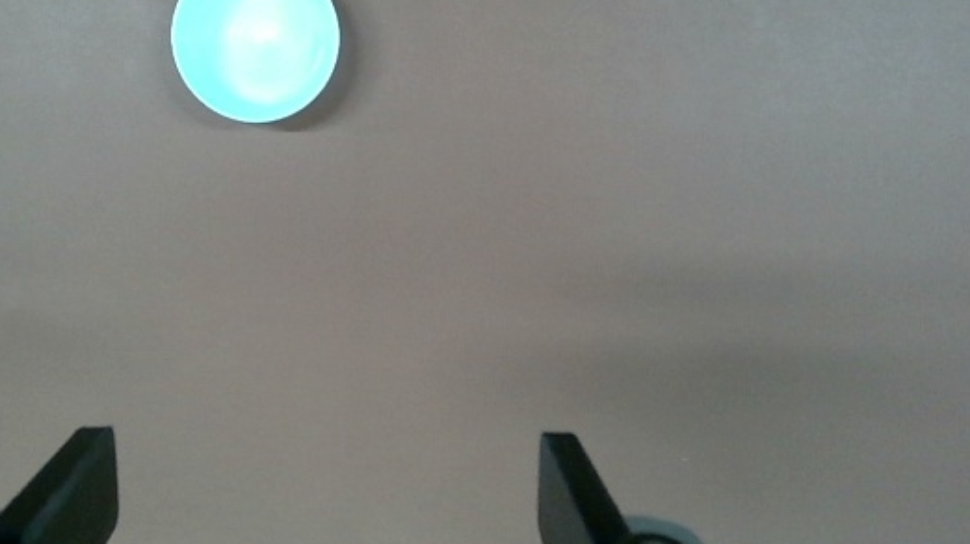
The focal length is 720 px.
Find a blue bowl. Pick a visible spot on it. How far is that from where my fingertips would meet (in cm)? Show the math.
Where the fingertips would meet: pixel (334, 448), depth: about 16.4 cm
Blue bowl: pixel (255, 38), depth: about 55.3 cm
Ahead = object depth - fingertip depth = 55.3 - 16.4 = 38.9 cm
Right of the fingertips: about -8.6 cm
Down from the fingertips: about -17.4 cm
Straight-line distance = sqrt(ahead^2 + right^2 + down^2) = sqrt(38.9^2 + (-8.6)^2 + (-17.4)^2) = 43.5 cm
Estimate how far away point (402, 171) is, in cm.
56.2
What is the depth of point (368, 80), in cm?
55.6
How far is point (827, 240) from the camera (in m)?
0.56
